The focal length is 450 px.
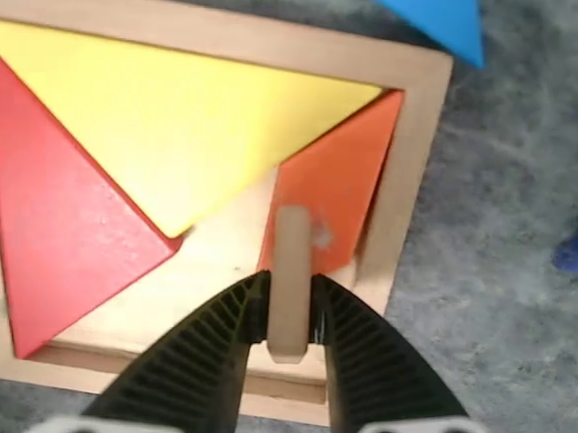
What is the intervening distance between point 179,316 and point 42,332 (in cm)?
4.2

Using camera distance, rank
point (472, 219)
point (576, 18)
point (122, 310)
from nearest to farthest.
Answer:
point (576, 18), point (472, 219), point (122, 310)

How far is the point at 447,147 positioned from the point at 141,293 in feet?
0.339

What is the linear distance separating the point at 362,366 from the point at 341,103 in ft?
0.203

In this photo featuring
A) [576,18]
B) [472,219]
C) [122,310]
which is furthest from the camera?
[122,310]

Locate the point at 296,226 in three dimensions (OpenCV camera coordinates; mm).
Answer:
(2, 3, 119)

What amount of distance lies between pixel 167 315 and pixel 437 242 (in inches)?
3.50

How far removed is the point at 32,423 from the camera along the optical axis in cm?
17.5

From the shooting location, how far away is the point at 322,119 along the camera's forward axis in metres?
0.113

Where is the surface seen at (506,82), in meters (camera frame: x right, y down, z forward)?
(0.056, -0.034, 0.113)

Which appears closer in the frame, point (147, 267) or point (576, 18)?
point (576, 18)

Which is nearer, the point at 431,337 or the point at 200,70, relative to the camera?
the point at 200,70

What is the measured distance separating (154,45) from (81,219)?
0.053m

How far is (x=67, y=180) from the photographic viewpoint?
0.408ft

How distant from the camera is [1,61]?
0.371 feet

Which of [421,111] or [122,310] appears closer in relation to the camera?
[421,111]

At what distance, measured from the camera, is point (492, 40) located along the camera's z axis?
0.109 meters

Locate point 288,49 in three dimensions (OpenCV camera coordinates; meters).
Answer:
(0.000, -0.039, 0.107)

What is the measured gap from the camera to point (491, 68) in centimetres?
11.2

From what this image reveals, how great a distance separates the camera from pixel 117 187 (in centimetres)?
12.5

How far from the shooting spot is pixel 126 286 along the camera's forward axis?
0.454 ft

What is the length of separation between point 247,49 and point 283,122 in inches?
0.75

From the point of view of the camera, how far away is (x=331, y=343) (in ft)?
0.326
